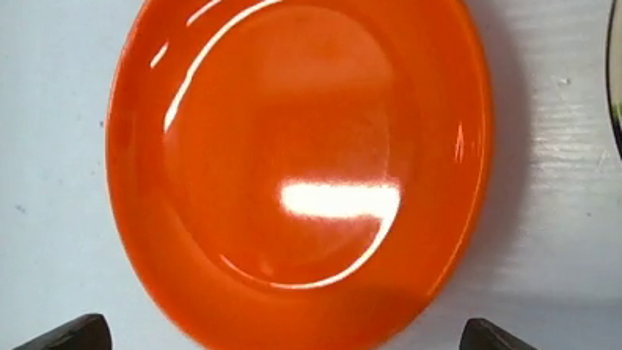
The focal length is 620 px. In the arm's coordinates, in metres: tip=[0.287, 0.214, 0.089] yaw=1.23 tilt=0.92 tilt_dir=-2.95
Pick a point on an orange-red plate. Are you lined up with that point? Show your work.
Orange-red plate: at (300, 112)
Going straight down, the gripper lands at: (388, 296)
Offset right in the image ≈ -0.036 m
Offset up in the image ≈ 0.060 m
Image right, in the arm's axes = (cos(yaw), sin(yaw)) = (cos(1.23), sin(1.23)) = (0.334, 0.942)
Image up, in the arm's axes = (-sin(yaw), cos(yaw)) = (-0.942, 0.334)
Move = offset right * image right + offset up * image up = -0.036 * (0.334, 0.942) + 0.060 * (-0.942, 0.334) = (-0.069, -0.014) m
New position = tip + move = (0.287, 0.214) + (-0.069, -0.014) = (0.218, 0.200) m
Length of the move = sqrt((-0.069)^2 + (-0.014)^2) = 0.070 m
Lined up (within 0.02 m)? 0.070 >= 0.02, so no
